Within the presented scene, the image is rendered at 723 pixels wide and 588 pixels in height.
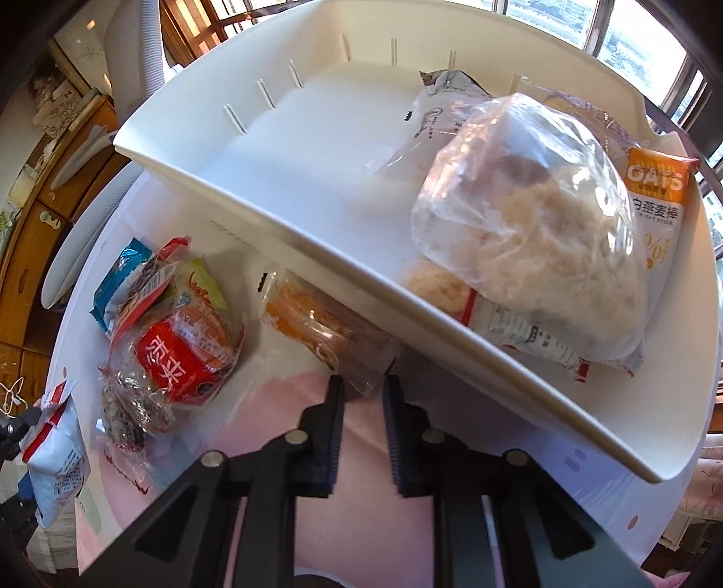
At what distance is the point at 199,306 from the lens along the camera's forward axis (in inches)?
4.56

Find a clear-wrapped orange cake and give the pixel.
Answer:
(316, 330)

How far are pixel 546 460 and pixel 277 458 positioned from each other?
0.134 meters

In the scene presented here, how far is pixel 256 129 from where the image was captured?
0.184 meters

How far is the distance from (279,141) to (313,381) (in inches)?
6.90

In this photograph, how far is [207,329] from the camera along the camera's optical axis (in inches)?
4.49

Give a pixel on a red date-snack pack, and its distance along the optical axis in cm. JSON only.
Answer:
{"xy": [181, 358], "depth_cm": 10.4}

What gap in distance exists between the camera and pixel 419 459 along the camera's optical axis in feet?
0.233

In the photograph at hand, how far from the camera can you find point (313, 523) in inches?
4.48

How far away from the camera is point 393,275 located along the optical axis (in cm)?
13.9

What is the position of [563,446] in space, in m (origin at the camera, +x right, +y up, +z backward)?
(0.109, -0.073, -0.107)

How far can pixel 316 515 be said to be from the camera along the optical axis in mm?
115

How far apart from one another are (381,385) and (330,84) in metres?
0.258

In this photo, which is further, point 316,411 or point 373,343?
point 373,343

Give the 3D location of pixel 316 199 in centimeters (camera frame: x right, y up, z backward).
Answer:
(-2.8, 6.8, -15.7)

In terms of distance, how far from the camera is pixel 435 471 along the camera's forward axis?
0.065m

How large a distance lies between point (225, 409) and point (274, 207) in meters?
0.124

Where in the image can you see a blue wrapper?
(118, 276)

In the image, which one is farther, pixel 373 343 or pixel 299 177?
pixel 299 177

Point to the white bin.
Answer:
[326,253]

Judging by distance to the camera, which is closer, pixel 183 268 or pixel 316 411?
pixel 316 411
